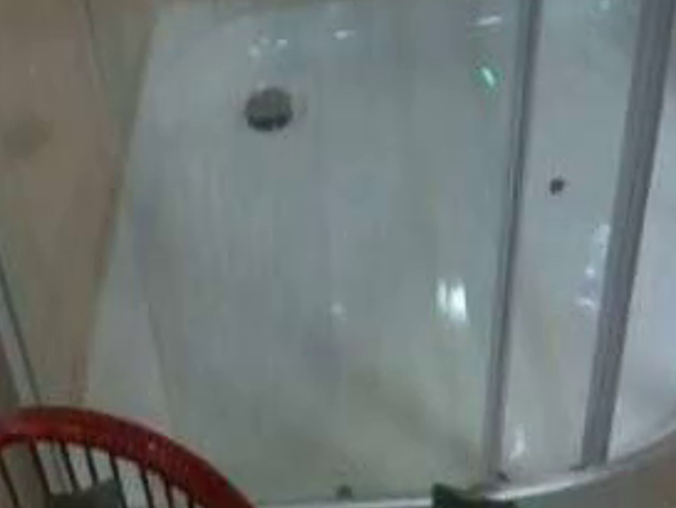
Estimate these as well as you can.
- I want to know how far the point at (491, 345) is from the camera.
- It's 61.0 centimeters away.
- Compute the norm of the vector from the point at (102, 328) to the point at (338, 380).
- Around 18.1 centimeters.
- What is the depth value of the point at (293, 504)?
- Its depth is about 67.5 centimeters.
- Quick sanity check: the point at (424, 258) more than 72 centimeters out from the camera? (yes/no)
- No.
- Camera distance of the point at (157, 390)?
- It's 61.0 centimeters away.
